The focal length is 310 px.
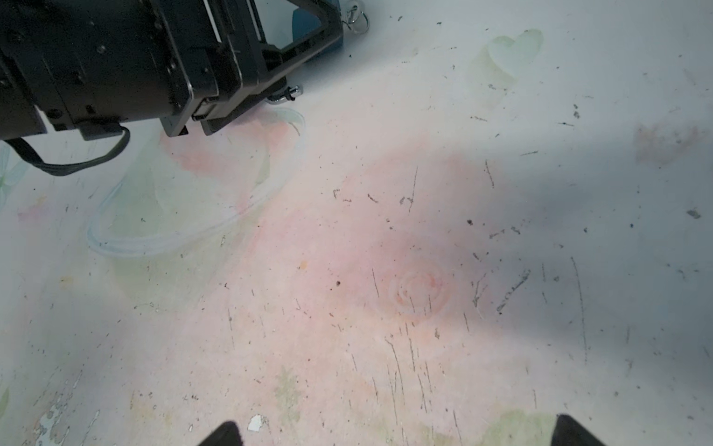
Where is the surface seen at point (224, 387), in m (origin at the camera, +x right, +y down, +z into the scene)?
(-0.096, 0.114, 0.236)

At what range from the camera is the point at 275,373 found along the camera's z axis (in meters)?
0.22

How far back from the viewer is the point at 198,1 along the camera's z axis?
188 mm

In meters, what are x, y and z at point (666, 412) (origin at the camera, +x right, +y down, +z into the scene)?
(0.142, 0.081, 0.122)

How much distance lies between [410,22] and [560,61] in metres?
0.12

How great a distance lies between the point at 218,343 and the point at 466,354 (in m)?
0.19

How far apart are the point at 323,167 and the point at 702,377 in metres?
0.25

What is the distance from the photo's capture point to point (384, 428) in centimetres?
17.6

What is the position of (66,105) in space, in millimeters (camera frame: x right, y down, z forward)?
(-146, -54, 186)

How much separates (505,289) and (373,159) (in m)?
0.12

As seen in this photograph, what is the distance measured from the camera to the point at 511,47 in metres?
0.21

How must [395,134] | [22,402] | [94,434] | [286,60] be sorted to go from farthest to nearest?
[22,402] → [94,434] → [395,134] → [286,60]

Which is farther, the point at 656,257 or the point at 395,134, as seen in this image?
the point at 395,134

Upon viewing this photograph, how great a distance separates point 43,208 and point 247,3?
0.41 meters

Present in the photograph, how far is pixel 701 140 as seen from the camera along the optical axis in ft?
0.48

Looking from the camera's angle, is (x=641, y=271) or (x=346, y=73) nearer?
(x=641, y=271)

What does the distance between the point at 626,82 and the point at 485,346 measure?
0.534 feet

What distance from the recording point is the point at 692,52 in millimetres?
161

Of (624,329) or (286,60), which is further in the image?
(286,60)

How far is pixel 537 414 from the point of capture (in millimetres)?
144

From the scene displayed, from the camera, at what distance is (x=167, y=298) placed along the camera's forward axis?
0.950 ft

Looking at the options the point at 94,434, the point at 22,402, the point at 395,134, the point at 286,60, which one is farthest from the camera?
the point at 22,402

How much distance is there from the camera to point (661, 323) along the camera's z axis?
132mm
